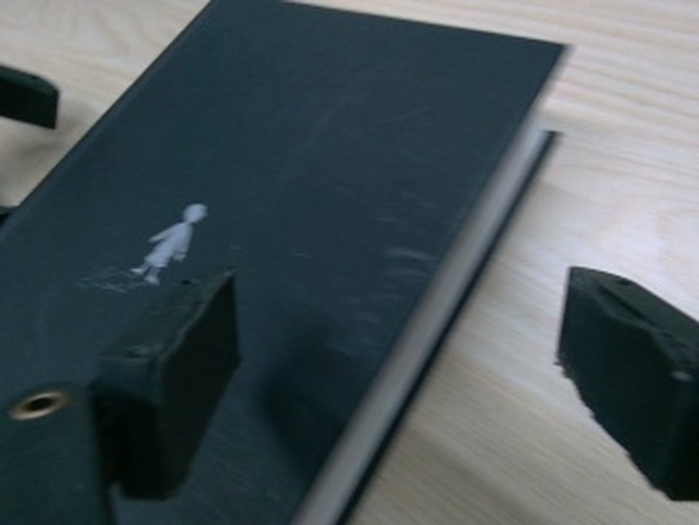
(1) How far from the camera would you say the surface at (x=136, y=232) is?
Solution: The camera is 15 cm from the surface at (x=136, y=232).
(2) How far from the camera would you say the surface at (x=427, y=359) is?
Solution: The camera is 14 cm from the surface at (x=427, y=359).
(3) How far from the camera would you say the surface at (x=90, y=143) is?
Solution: The camera is 17 cm from the surface at (x=90, y=143).
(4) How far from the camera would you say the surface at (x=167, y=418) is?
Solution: The camera is 6 cm from the surface at (x=167, y=418).
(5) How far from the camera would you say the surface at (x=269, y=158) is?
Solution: The camera is 15 cm from the surface at (x=269, y=158).
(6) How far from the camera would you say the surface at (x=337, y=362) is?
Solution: The camera is 11 cm from the surface at (x=337, y=362).
